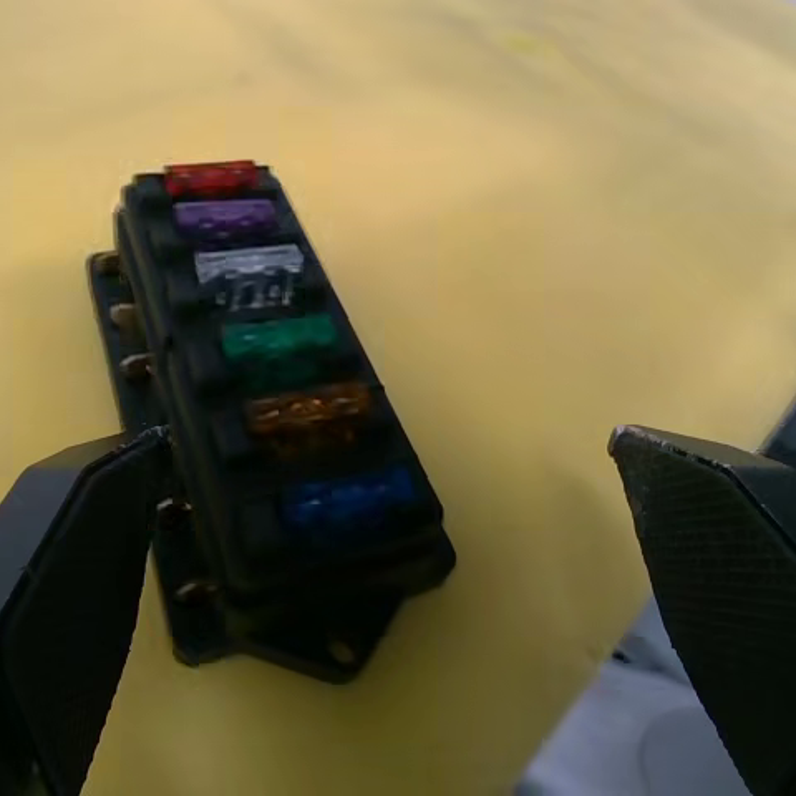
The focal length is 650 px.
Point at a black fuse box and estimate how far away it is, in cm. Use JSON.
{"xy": [300, 529], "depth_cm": 9.5}
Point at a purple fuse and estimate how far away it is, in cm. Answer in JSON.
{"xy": [241, 219], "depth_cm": 13.5}
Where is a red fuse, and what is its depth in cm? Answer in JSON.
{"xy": [208, 181], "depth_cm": 14.3}
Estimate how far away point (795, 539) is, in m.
0.064
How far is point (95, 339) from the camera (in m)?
0.153
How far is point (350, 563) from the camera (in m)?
0.096
